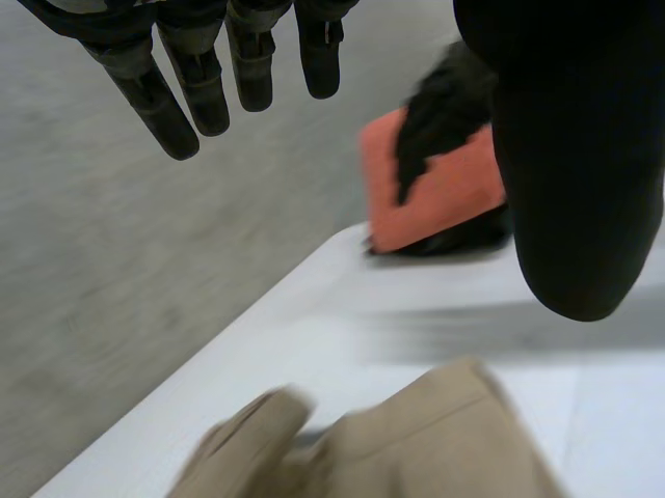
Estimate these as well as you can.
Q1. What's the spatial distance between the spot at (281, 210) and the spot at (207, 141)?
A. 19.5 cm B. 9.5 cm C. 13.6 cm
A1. A

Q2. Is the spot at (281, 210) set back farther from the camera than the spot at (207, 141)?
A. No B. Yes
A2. B

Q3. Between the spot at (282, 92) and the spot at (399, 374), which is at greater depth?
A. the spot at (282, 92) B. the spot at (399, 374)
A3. A

